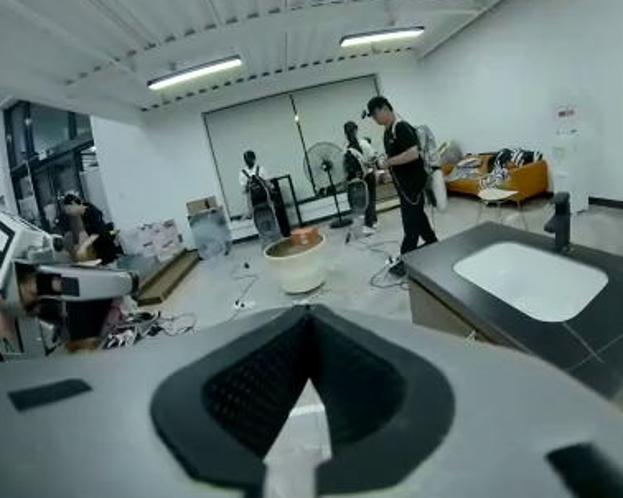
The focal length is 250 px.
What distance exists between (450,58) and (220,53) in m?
3.824

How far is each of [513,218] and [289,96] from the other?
4.222m

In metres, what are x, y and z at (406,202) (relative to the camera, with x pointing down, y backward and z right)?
(-0.392, -2.094, 0.843)

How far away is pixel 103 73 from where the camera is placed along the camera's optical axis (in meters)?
1.901

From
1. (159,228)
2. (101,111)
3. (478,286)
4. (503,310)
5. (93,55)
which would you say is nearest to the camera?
(503,310)

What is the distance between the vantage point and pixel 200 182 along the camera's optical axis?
14.443 ft

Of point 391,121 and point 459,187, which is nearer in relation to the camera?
point 391,121

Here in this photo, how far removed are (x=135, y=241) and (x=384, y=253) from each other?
4598 mm

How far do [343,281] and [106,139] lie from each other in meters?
5.333

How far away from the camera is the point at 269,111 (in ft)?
13.804

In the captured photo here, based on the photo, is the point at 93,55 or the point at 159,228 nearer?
the point at 93,55

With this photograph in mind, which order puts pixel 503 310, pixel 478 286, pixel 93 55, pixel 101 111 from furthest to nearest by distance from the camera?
pixel 101 111 → pixel 93 55 → pixel 478 286 → pixel 503 310

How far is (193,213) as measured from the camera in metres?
4.403

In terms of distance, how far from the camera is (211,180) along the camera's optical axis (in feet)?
14.480

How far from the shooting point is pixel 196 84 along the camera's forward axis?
11.189 feet

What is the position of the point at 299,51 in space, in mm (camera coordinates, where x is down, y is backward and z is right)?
(-3057, -3088, -194)

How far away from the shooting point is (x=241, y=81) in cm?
379.3

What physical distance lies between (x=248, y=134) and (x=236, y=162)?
0.599 m

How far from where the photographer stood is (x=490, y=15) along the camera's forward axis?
1.974 meters

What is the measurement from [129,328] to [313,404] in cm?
193.9

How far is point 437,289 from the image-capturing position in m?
0.755

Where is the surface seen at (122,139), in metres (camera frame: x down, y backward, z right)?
(-2.005, -3.924, -3.852)

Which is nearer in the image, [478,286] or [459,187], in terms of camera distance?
[478,286]
